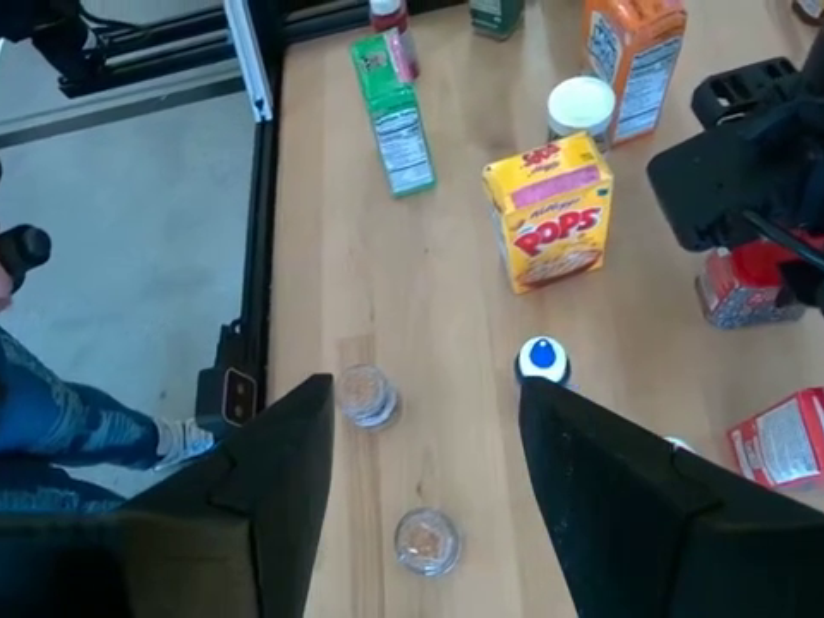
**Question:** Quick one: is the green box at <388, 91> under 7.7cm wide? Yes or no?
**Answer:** yes

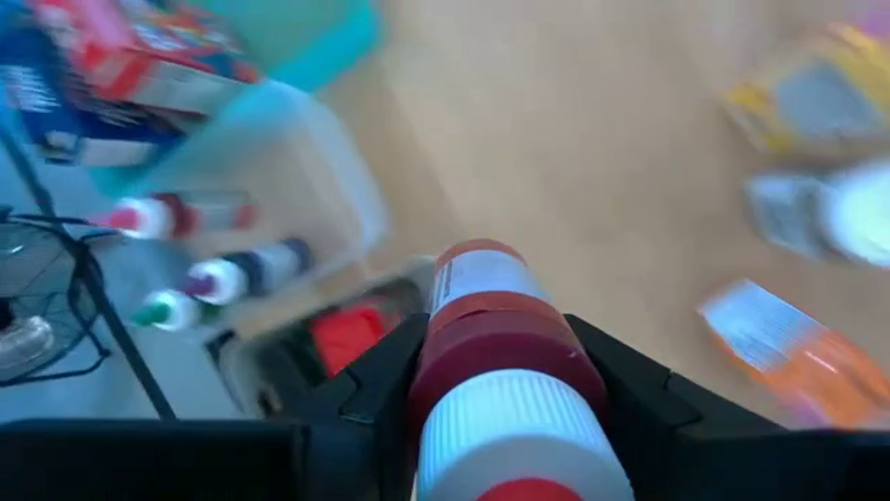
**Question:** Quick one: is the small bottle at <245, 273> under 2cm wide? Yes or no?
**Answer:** no

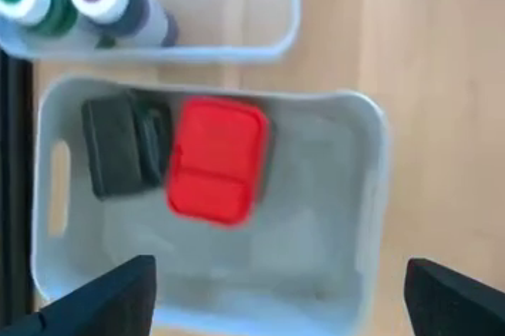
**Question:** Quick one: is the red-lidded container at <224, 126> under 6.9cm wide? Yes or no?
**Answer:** yes

